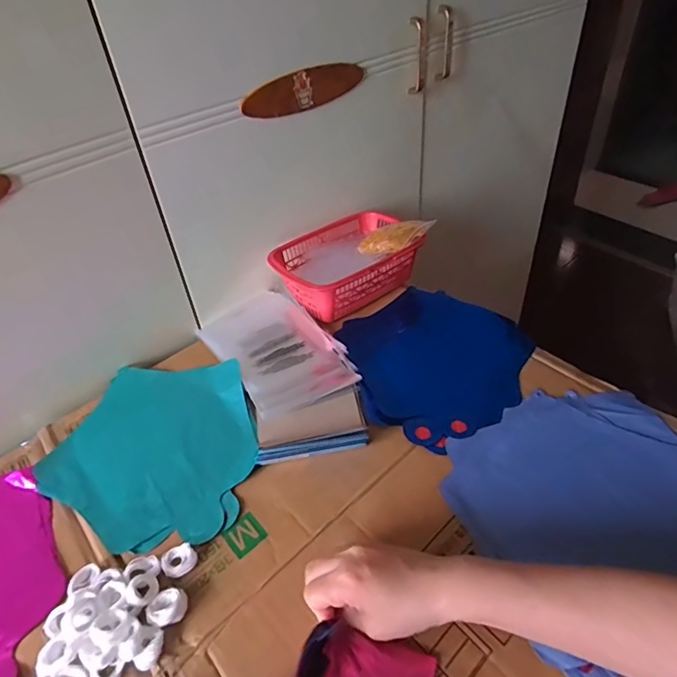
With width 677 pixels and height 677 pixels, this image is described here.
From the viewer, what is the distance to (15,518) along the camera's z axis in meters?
0.512

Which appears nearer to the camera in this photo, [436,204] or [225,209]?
[225,209]

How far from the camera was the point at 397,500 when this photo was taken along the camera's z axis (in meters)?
0.492

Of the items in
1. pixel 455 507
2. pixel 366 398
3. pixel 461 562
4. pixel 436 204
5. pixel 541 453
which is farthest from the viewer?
pixel 436 204

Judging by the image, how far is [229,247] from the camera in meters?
0.720

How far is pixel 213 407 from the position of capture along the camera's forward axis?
1.954 feet

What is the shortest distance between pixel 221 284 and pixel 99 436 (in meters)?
0.262

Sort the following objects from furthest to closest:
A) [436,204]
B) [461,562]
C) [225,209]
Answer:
[436,204], [225,209], [461,562]

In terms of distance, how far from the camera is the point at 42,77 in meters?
0.620

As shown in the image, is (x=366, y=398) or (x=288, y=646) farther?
(x=366, y=398)

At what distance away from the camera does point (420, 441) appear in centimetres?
53.7

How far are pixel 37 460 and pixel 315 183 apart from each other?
20.88 inches

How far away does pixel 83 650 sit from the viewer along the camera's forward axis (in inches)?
15.71

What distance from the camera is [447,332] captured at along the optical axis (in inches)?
27.64

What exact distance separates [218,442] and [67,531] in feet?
0.541

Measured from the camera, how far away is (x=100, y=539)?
48.5 centimetres

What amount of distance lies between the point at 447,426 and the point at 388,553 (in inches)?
7.39

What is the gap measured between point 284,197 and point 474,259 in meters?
0.805

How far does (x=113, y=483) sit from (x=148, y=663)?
0.185m

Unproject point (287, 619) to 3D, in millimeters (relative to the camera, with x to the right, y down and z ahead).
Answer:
(-43, 233, 425)

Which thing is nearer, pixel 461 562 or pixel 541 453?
pixel 461 562

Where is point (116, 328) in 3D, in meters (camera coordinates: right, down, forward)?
(-0.301, -0.015, 0.663)

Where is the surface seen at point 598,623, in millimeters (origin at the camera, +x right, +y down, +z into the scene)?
(177, 193, 350)
